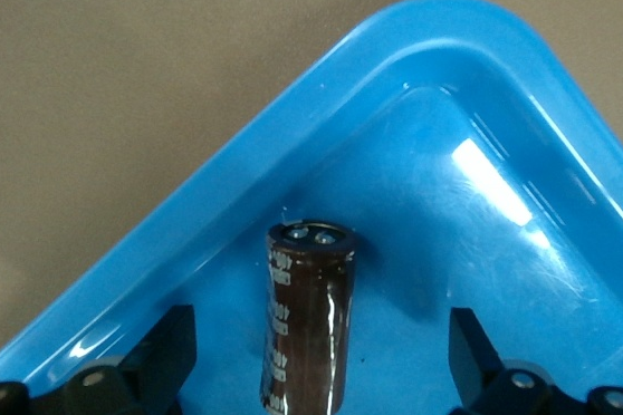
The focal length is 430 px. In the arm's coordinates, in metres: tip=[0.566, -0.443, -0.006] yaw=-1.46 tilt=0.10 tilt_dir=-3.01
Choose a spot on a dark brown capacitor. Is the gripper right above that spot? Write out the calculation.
Dark brown capacitor: at (308, 325)
Where the gripper would land: (322, 331)
Error right in the image: about -0.002 m
Error up in the image: about 0.020 m
Image right, in the arm's axes = (cos(yaw), sin(yaw)) = (cos(-1.46), sin(-1.46)) = (0.111, -0.994)
Image up, in the arm's axes = (-sin(yaw), cos(yaw)) = (0.994, 0.111)
Move = error right * image right + error up * image up = -0.002 * (0.111, -0.994) + 0.020 * (0.994, 0.111) = (0.020, 0.004) m
New position = tip + move = (0.566, -0.443) + (0.020, 0.004) = (0.586, -0.439) m
Length of the move = sqrt(0.020^2 + 0.004^2) = 0.02040 m
Lined up (within 0.02 m)? 0.02040 >= 0.02, so no
